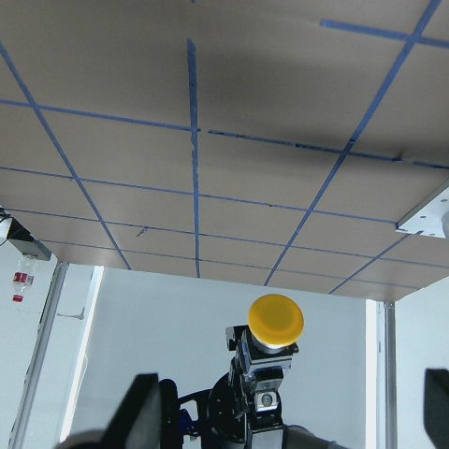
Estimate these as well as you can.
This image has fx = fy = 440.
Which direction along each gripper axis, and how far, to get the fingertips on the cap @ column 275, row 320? right by 0.3 centimeters, down by 4.5 centimeters and forward by 20.1 centimeters
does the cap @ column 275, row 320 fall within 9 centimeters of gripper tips no
